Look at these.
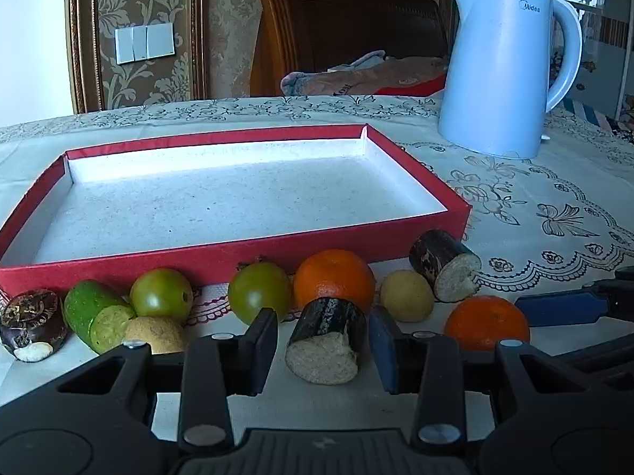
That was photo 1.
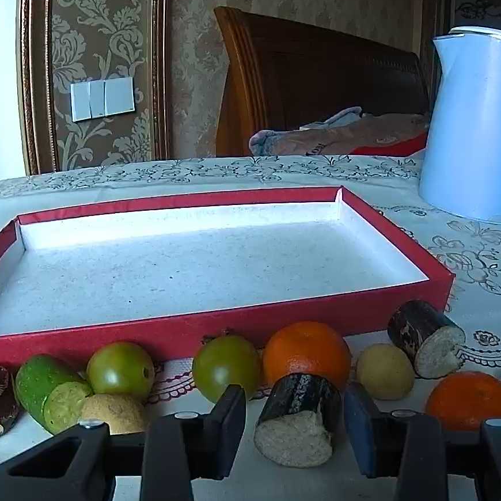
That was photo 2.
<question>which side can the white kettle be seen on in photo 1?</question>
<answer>right</answer>
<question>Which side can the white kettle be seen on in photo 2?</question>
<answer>right</answer>
